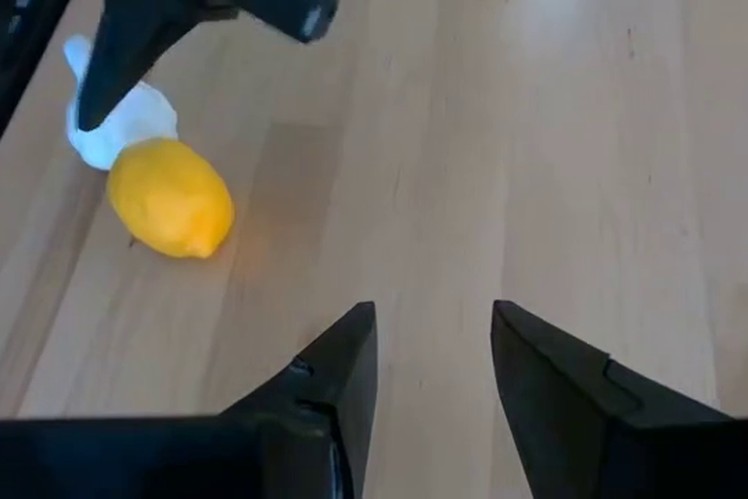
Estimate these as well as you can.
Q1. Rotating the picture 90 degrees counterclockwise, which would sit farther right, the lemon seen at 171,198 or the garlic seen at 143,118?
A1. the lemon

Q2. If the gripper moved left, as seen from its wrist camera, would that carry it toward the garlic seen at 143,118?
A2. yes

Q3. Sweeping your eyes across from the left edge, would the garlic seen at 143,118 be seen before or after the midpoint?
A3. before

